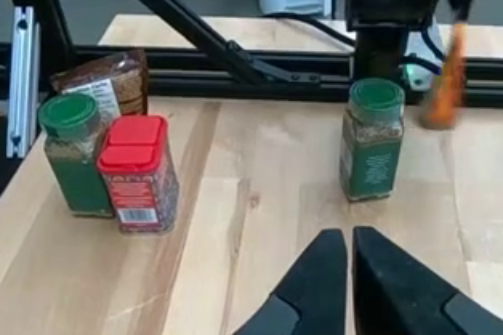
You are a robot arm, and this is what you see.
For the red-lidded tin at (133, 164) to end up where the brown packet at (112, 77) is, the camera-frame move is 0.03 m to the left, 0.07 m up and 0.04 m forward.
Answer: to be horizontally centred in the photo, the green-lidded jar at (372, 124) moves left.
